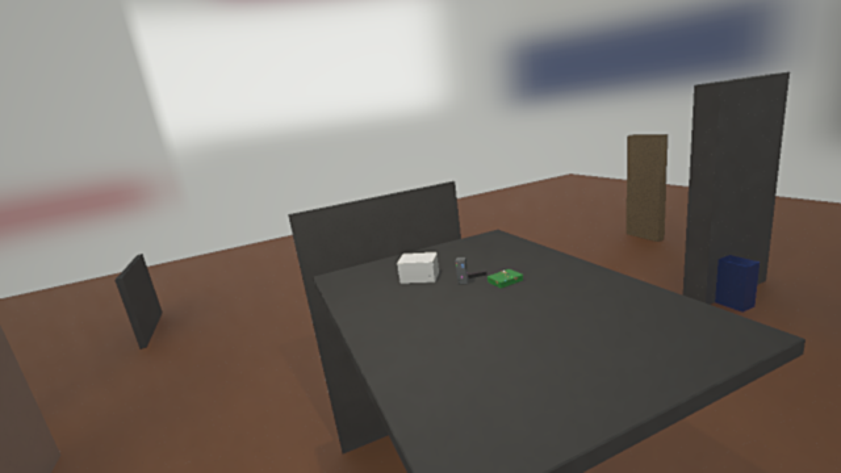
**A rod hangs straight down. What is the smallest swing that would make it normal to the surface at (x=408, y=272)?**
Approx. 90 degrees

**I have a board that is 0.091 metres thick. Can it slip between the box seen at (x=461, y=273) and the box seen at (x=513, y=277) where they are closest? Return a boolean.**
False

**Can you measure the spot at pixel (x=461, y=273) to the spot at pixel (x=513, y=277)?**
Approx. 0.117 metres

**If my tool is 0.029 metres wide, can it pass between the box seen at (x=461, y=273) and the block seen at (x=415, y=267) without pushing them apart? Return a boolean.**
True

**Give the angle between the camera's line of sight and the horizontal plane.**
Approx. 16 degrees

